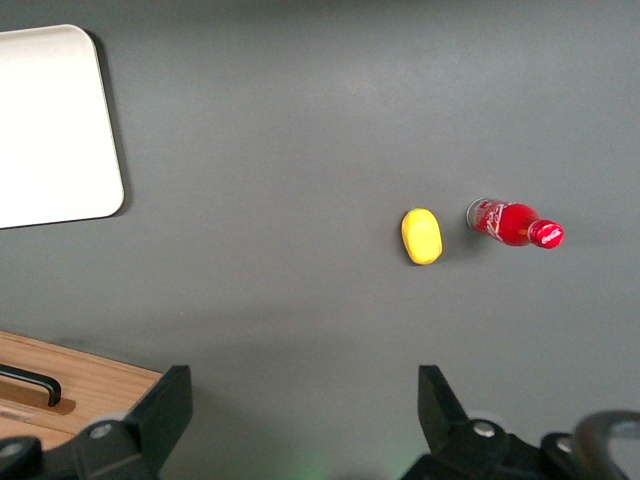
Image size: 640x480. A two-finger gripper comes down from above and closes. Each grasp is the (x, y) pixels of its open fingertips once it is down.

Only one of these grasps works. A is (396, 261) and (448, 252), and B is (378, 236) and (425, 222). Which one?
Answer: A

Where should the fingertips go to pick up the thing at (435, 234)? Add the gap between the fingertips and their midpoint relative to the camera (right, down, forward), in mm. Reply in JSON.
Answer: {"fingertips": [[395, 242], [442, 228]], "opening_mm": 71, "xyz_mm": [137, -8, 561]}

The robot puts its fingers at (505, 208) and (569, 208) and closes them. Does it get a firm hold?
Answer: No

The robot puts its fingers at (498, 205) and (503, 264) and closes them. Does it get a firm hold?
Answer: No

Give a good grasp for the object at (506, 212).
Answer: [[529, 201], [531, 260]]

